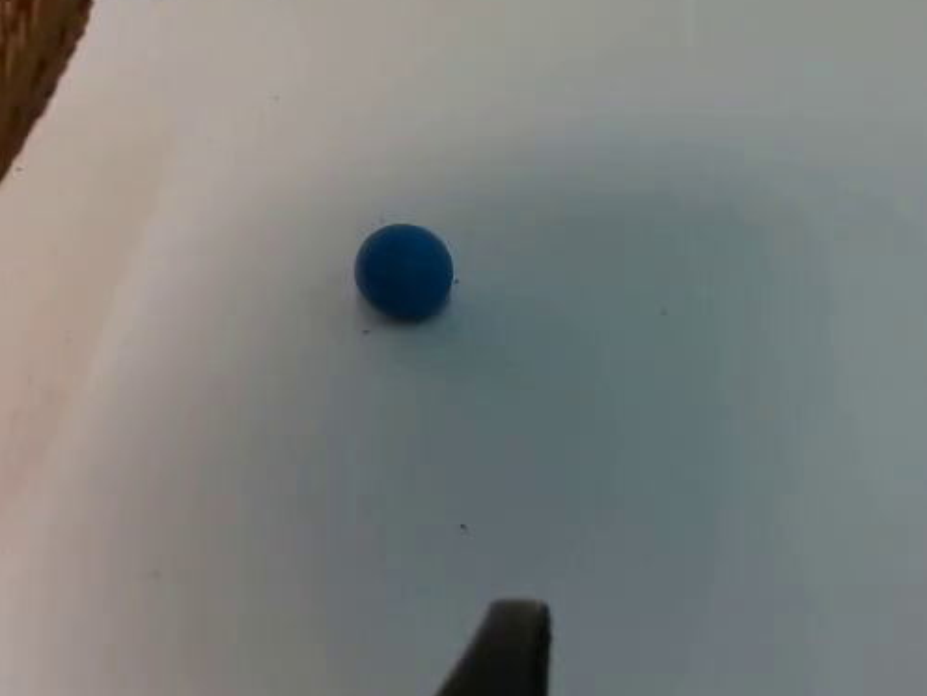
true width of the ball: 4 cm
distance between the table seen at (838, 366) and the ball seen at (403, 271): 19 cm
